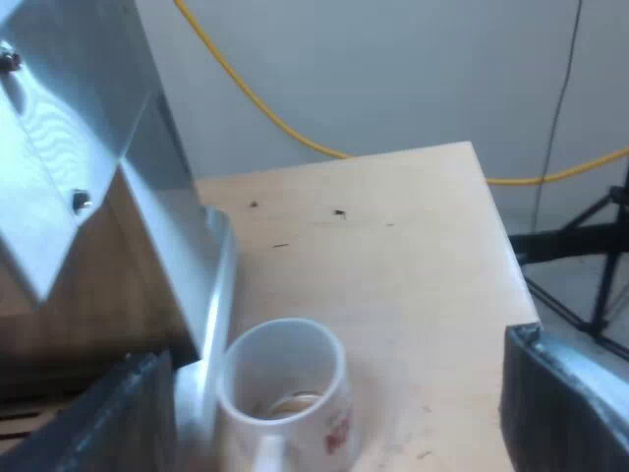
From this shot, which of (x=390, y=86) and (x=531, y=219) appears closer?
(x=390, y=86)

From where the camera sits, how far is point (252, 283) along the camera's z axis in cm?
56.9

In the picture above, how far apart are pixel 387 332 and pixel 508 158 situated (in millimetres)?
623

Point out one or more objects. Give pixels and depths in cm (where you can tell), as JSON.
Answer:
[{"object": "white mug", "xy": [285, 393], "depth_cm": 42.8}, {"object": "wooden table", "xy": [393, 266], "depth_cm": 55.7}, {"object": "black tripod", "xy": [590, 246], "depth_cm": 123.9}, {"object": "yellow cable", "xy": [263, 107]}]

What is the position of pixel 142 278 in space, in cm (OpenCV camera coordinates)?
(-12.0, 2.1, 40.2)

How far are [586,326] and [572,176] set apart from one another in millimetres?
381

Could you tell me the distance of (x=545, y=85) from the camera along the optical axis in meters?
0.934

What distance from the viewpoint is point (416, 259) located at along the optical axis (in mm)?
560

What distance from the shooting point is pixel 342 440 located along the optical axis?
0.396 meters

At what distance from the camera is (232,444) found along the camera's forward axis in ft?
1.476

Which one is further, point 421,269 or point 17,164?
point 421,269

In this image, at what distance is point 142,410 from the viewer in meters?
0.094

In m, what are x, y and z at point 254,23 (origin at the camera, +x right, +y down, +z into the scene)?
(-0.098, -0.319, 0.860)

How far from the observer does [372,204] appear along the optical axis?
628mm

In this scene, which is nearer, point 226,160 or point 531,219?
point 226,160

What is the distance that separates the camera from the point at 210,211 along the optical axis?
557 millimetres

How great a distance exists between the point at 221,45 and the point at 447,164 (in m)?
0.415

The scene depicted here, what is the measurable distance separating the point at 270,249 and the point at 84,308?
0.219 meters
